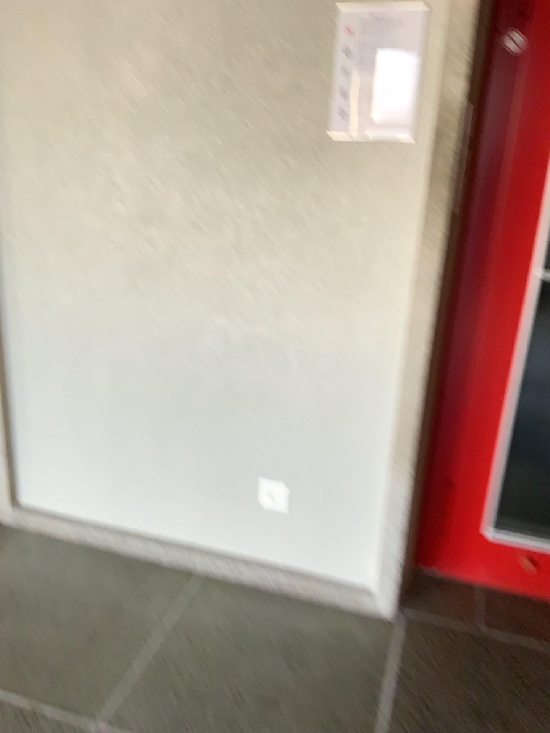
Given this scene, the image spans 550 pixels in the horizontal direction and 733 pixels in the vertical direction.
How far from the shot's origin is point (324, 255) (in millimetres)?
1698

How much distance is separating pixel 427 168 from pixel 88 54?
1.00 m

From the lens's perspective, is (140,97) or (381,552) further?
(381,552)

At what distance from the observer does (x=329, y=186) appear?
1640 mm

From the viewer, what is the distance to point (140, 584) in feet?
6.70

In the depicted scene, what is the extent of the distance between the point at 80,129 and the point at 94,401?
86 cm

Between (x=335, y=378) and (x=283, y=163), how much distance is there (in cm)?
62

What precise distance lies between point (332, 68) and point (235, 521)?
1388 millimetres

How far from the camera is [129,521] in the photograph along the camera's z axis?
2184 millimetres

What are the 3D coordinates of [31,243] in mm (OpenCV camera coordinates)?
(-788, -390, 1981)

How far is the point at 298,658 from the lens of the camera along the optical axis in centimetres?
177

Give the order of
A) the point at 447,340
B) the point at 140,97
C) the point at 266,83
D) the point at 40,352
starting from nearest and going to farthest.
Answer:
1. the point at 266,83
2. the point at 140,97
3. the point at 447,340
4. the point at 40,352

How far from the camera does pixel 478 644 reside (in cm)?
186

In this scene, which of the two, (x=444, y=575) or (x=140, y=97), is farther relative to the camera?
(x=444, y=575)

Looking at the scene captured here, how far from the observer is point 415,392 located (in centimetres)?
170

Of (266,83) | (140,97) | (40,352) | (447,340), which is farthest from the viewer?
(40,352)

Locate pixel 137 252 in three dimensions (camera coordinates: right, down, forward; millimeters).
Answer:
(-421, -341, 1868)

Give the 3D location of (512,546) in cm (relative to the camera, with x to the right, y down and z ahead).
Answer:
(78, 60, 203)

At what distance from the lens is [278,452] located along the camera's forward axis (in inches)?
75.7

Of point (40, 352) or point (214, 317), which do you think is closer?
point (214, 317)

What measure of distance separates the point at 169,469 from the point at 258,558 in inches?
16.5

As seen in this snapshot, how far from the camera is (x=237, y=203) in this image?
1729mm

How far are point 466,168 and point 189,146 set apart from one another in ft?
2.53
